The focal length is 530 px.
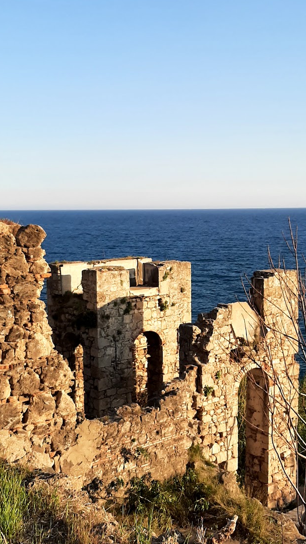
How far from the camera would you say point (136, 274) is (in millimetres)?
16592

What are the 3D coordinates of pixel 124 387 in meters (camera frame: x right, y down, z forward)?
(-0.72, 2.94, 13.51)

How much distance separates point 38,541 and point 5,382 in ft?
11.7

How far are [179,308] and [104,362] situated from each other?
3567mm

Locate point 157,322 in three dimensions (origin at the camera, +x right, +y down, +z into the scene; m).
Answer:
(0.14, 1.44, 15.02)

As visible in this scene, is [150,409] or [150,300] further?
[150,300]

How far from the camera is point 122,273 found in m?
13.3

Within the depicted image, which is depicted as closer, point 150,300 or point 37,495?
point 37,495

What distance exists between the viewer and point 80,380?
49.1 ft

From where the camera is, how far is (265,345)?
5.84 metres

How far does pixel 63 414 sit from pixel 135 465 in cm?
189

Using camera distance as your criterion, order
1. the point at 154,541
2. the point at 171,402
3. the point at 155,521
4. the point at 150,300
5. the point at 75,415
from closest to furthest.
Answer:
the point at 154,541, the point at 155,521, the point at 75,415, the point at 171,402, the point at 150,300

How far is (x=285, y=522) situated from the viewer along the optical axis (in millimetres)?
10211

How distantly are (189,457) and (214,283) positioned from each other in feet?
122

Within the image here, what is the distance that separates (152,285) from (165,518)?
7904 mm

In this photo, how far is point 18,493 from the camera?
4.94 m

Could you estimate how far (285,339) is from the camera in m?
12.0

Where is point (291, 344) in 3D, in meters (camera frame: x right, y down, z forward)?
(3.21, 1.69, 12.17)

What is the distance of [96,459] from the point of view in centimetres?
858

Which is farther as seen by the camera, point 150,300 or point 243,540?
point 150,300

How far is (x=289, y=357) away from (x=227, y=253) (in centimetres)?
6133

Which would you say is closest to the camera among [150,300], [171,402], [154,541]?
[154,541]

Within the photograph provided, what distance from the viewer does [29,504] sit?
4.92 meters
